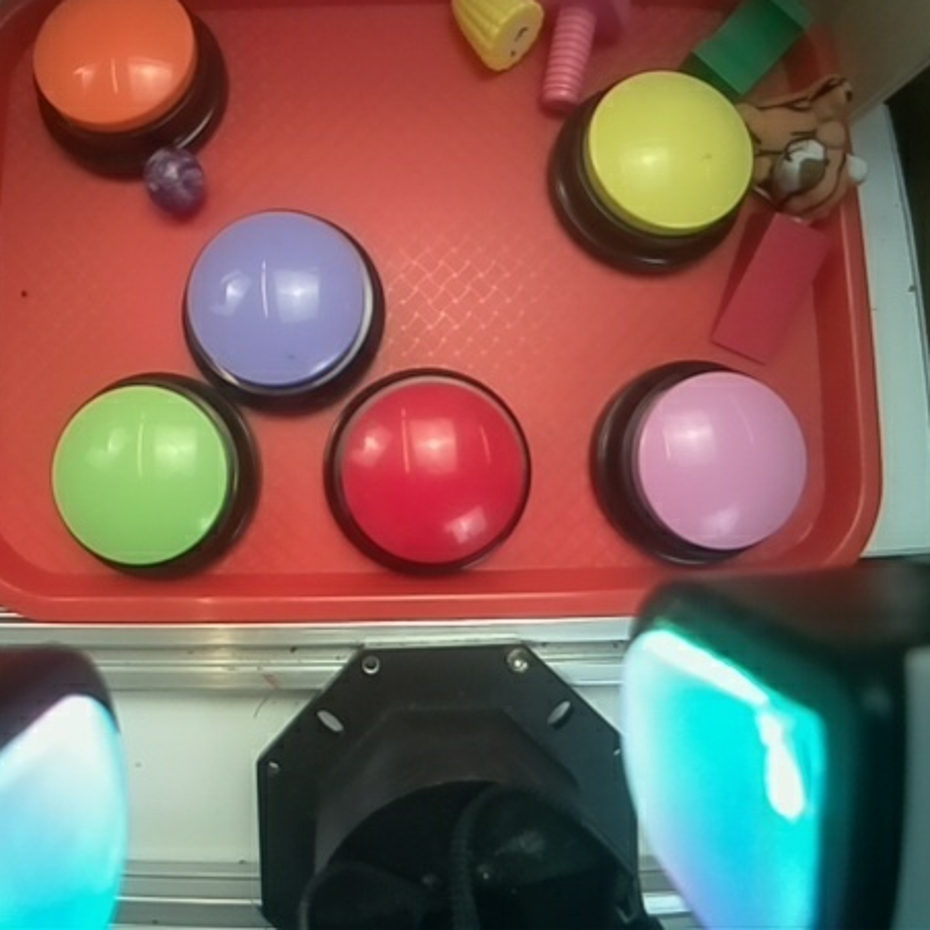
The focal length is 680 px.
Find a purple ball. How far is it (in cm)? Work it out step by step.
Position in the image: (175, 180)
Edge pixels: (152, 157), (201, 206)
Apparent span = sqrt((201 - 152)**2 + (206 - 157)**2) = 69 px
Actual span ~ 2.8 cm
Depth = focal length * actual span / apparent span = 680 * 2.8 / 69 = 27.6 cm
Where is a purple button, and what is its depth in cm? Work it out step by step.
Position in the image: (282, 305)
Edge pixels: (186, 304), (373, 304)
Apparent span = 373 - 186 = 187 px
Actual span ~ 7.6 cm
Depth = focal length * actual span / apparent span = 680 * 7.6 / 187 = 27.6 cm
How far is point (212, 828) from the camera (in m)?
0.28
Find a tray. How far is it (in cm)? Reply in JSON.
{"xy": [373, 126], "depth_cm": 30.9}
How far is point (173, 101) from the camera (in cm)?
28.0
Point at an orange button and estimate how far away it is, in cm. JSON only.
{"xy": [118, 56], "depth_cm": 27.3}
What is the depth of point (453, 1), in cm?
30.5
